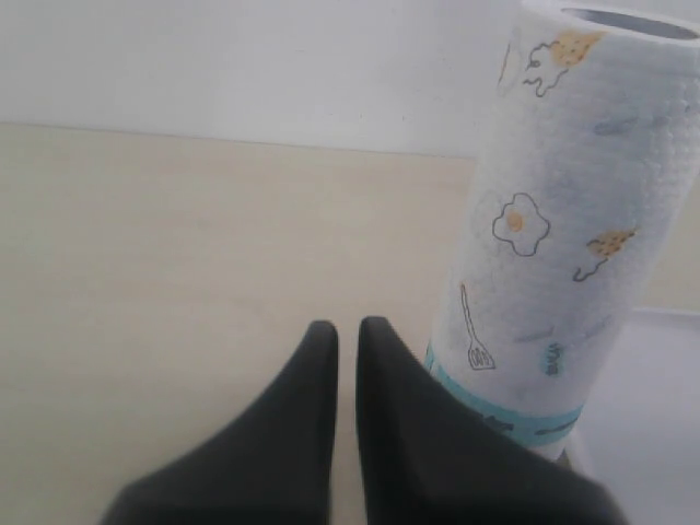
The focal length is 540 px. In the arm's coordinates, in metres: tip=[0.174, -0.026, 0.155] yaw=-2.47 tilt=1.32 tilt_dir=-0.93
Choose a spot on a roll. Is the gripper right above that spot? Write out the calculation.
Roll: pixel (558, 241)
Where the gripper would land: below the picture
Error right in the picture ≈ 0.079 m
Error up in the picture ≈ 0.085 m
Picture right, in the arm's axes = (cos(yaw), sin(yaw)) = (cos(-2.47), sin(-2.47)) = (-0.783, -0.622)
Picture up, in the arm's axes = (-sin(yaw), cos(yaw)) = (0.622, -0.783)
Move = error right · picture right + error up · picture up = 0.079 · (-0.783, -0.622) + 0.085 · (0.622, -0.783) = (-0.009, -0.116) m
Target = tip + move = (0.174, -0.026) + (-0.009, -0.116) = (0.165, -0.142) m
Distance to move = √((-0.009)² + (-0.116)²) = 0.116 m
Lined up (within 0.02 m)? 0.116 ≥ 0.02, so no
